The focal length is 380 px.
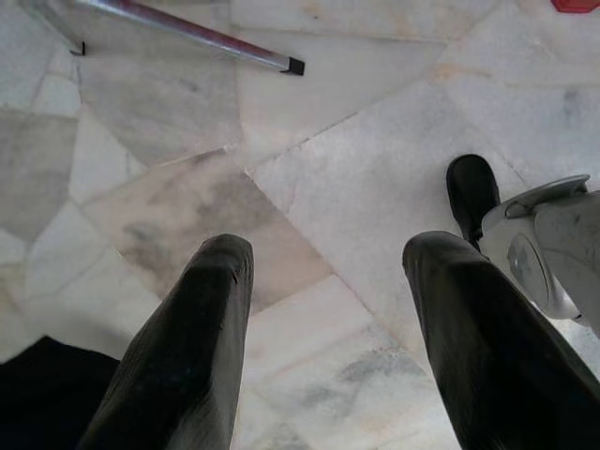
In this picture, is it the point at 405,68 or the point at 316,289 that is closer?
the point at 405,68

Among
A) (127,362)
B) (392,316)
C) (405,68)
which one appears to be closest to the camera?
(127,362)

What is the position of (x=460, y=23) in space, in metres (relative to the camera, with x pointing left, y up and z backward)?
(-0.236, 0.308, -0.576)

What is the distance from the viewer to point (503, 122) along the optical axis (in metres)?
0.589

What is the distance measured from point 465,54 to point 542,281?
16.91 inches

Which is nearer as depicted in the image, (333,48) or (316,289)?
(333,48)

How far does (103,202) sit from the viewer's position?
73.1cm

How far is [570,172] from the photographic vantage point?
0.584 metres

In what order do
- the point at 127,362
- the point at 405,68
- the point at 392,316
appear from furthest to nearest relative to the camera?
the point at 392,316 → the point at 405,68 → the point at 127,362

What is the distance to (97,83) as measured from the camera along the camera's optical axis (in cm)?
69.0

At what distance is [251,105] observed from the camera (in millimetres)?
643

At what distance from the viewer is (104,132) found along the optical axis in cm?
70.5

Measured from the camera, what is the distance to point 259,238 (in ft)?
2.232

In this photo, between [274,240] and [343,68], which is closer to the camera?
[343,68]

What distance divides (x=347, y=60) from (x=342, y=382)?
1.824ft

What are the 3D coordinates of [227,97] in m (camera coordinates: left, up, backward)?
(0.132, 0.218, -0.647)

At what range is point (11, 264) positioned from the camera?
817mm

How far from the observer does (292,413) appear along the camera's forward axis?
0.728 metres

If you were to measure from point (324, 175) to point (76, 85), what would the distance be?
0.492 m

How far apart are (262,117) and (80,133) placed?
361mm

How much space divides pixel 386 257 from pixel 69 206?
2.030 ft

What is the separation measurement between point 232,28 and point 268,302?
47.3 centimetres

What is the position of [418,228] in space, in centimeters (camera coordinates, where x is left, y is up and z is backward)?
(-18.7, -0.3, -63.2)
